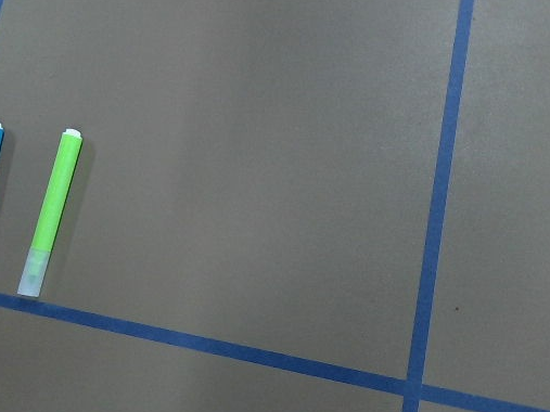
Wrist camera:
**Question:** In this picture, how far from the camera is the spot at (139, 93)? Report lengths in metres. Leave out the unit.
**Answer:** 0.406

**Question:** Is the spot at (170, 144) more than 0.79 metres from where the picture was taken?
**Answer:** No.

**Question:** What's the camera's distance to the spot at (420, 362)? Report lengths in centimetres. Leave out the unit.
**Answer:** 33.5

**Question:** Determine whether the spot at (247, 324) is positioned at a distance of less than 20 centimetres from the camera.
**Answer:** No.

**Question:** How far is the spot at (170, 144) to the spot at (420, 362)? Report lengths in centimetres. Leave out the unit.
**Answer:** 24.2

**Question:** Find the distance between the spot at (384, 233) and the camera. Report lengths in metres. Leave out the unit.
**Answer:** 0.356

